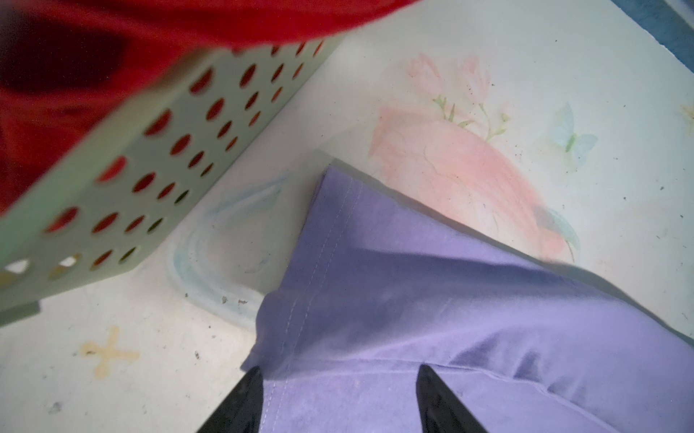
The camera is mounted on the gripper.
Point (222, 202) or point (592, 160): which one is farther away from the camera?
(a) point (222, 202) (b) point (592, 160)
b
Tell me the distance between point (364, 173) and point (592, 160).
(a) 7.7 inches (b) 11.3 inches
a
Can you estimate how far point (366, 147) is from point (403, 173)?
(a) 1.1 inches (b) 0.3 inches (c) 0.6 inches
a
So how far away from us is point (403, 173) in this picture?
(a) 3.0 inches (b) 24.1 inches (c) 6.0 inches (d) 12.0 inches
c
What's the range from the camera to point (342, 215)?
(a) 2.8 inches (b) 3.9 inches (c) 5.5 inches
c
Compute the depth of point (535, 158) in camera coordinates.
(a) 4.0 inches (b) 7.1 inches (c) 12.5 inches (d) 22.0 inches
b
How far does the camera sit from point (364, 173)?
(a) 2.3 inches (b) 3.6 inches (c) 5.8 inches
c
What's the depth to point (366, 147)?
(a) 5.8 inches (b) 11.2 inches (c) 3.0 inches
a
